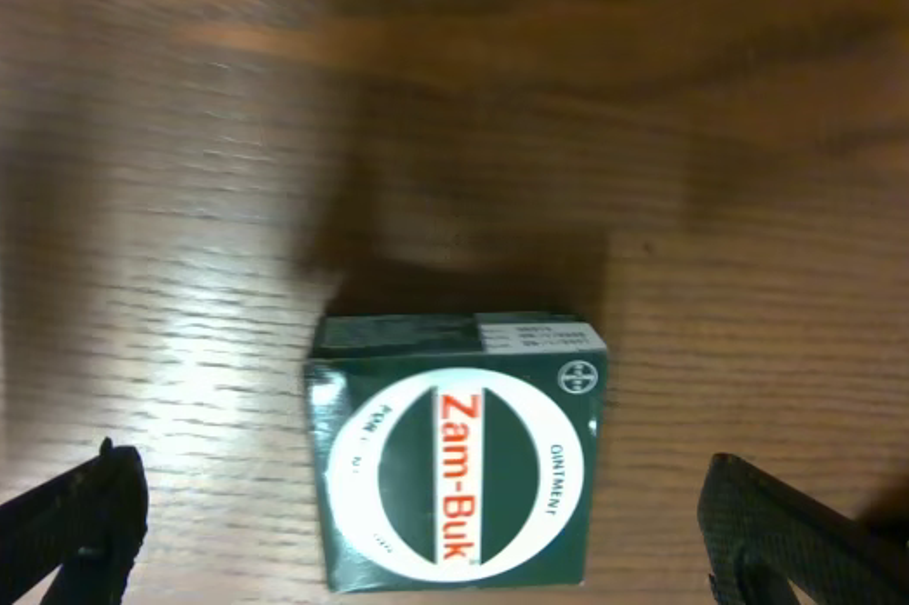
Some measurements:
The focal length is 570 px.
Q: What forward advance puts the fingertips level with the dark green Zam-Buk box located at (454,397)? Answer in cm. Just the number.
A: 2.6
